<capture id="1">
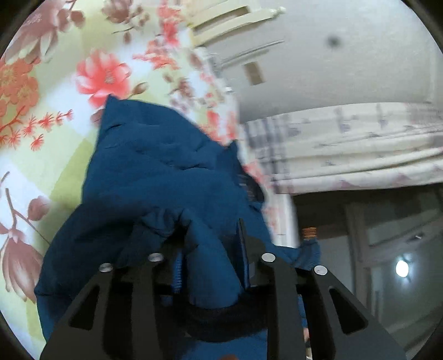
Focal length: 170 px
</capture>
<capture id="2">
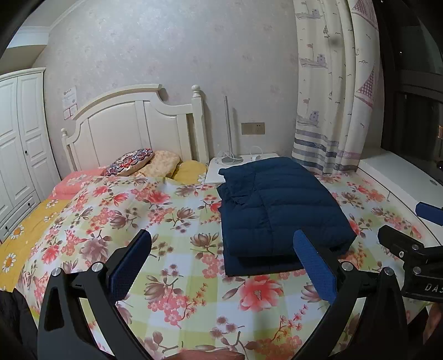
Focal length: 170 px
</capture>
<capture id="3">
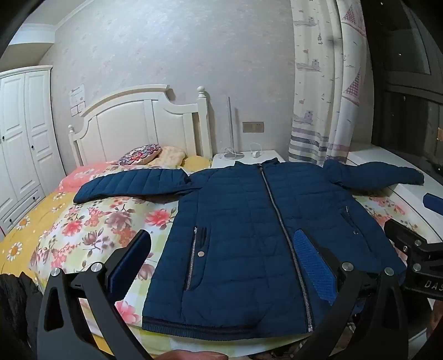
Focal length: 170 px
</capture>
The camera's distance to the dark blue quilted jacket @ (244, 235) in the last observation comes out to 343 millimetres.
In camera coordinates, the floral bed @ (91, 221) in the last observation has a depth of 362 millimetres.
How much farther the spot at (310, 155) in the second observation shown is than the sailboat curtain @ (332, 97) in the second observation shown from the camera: 279 millimetres.
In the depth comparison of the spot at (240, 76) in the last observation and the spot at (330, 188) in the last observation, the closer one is the spot at (330, 188) in the last observation.
